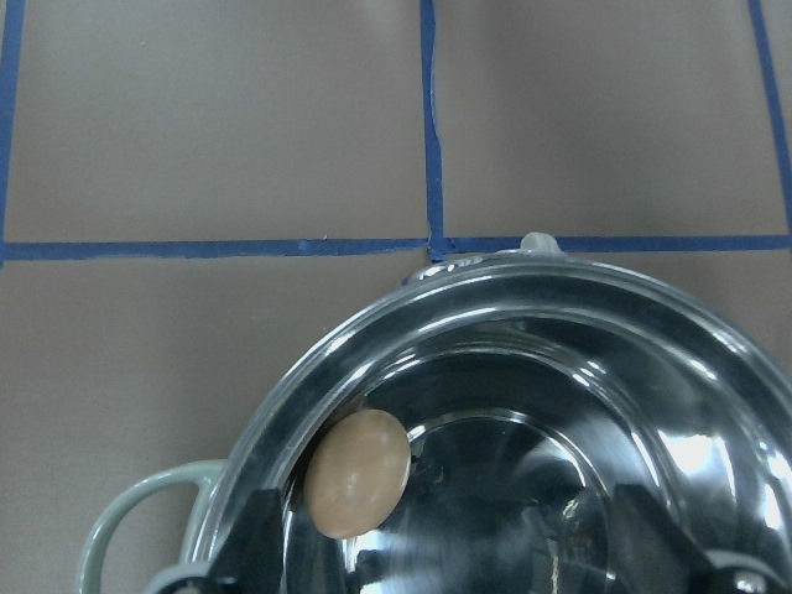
Where is the pot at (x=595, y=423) left-right relative to the gripper fingers, and how far? Reply in plain English. The lateral offset of the pot from the gripper fingertips is 0.082 m right.
how far in front of the tool tip is the pot, along the approach
Reply in plain English. Depth-wise, along the approach, the pot lies in front of the fingers by 0.117 m.
